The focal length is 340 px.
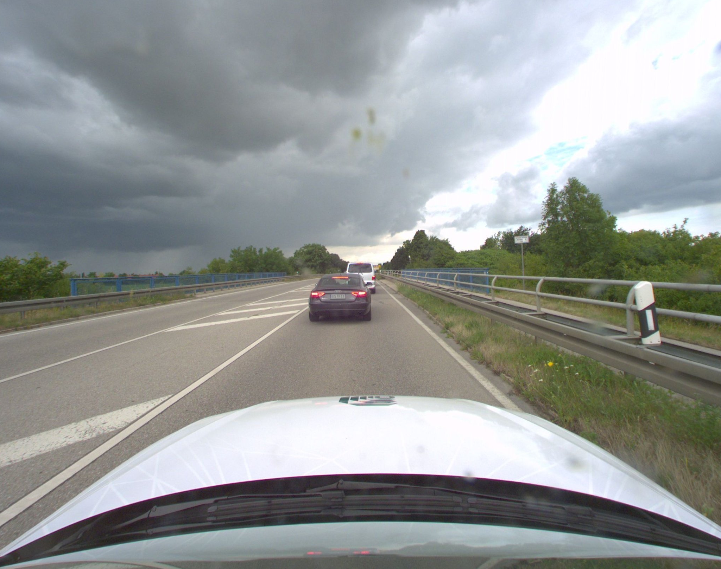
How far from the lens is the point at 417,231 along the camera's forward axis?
5569 cm

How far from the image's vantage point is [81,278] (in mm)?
16311

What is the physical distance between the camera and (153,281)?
18344mm

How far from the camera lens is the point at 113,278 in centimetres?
1537

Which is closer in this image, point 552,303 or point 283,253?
point 552,303

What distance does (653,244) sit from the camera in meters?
12.4

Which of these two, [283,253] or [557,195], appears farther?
[283,253]

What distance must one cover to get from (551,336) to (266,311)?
10024mm

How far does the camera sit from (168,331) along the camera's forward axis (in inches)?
343

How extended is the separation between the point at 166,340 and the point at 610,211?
1697 centimetres

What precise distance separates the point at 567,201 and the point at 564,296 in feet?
34.0

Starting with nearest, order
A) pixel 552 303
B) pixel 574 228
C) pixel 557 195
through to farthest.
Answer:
pixel 552 303, pixel 574 228, pixel 557 195

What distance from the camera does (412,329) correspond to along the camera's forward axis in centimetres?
848

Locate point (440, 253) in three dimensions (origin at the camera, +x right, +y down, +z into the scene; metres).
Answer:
(11.60, -4.51, 49.22)

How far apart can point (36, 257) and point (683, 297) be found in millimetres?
22725

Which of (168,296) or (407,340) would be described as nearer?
(407,340)

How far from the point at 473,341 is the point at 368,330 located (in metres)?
2.93

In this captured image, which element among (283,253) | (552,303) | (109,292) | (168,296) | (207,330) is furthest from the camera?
(283,253)

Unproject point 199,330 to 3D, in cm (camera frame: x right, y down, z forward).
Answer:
(-410, 116, 878)

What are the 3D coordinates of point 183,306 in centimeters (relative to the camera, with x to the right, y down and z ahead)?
(-766, 95, 1491)

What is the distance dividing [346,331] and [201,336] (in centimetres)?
336

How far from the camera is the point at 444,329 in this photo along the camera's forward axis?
8148 mm

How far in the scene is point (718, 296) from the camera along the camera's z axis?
303 inches
